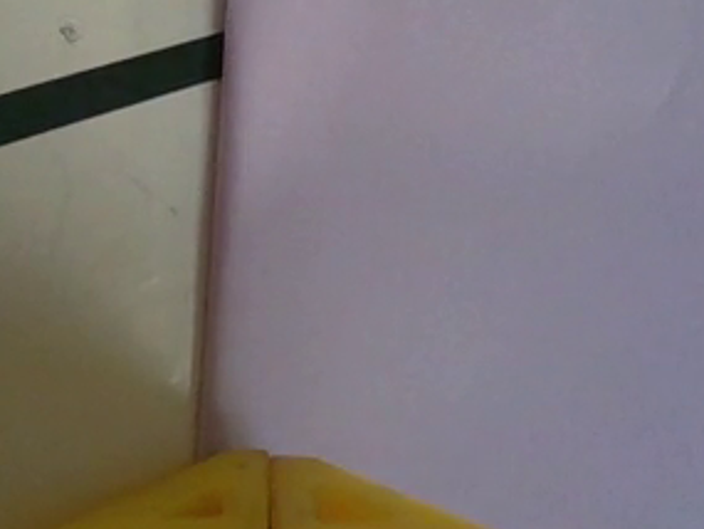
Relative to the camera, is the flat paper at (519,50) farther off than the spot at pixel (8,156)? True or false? True
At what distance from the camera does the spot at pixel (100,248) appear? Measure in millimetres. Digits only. 83
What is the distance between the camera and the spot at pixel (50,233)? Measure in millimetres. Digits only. 79
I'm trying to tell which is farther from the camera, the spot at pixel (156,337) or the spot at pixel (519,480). spot at pixel (519,480)
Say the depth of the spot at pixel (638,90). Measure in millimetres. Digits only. 131
